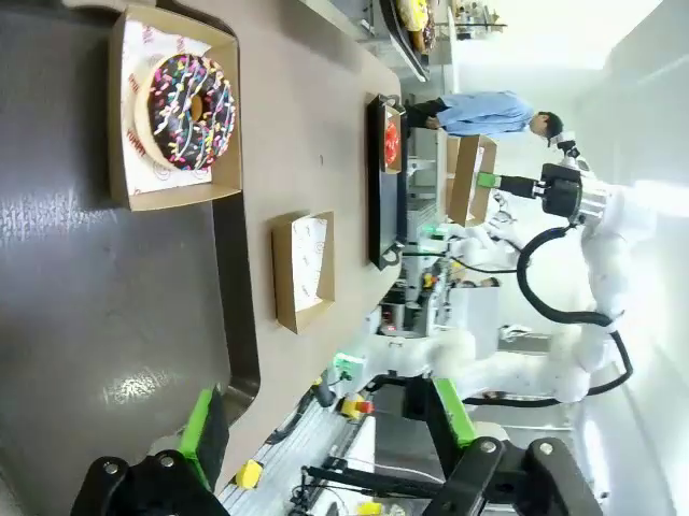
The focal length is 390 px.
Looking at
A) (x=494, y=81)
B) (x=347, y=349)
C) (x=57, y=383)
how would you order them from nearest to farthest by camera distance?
(x=57, y=383), (x=347, y=349), (x=494, y=81)

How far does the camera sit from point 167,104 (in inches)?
9.19

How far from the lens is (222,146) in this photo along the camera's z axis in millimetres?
293

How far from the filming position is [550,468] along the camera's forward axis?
0.078 m

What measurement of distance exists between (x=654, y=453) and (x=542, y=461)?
300.3 cm

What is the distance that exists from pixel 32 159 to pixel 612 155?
4424 millimetres

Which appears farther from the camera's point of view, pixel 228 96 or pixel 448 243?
pixel 448 243

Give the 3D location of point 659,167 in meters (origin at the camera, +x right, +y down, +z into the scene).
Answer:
(2.510, -0.768, 2.298)

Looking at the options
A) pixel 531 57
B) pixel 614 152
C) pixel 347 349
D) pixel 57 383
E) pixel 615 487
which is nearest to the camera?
pixel 57 383

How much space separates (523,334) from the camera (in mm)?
3921

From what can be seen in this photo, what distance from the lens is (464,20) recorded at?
386.1 cm

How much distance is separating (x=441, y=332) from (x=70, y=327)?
1.024m

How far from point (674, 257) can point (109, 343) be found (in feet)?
10.249

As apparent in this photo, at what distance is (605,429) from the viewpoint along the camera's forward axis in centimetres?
271.5

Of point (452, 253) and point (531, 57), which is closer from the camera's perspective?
point (452, 253)

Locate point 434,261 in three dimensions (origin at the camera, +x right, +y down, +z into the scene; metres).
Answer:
(0.651, -0.013, 2.754)

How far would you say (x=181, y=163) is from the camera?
26.2 cm

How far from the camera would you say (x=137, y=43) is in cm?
22.3

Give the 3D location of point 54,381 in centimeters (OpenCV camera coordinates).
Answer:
(-19.0, 7.7, 19.7)

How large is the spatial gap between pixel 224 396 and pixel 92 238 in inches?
8.77

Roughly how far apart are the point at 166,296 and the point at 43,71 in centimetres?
20.2

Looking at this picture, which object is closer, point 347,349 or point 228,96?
point 228,96

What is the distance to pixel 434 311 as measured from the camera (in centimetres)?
281.1
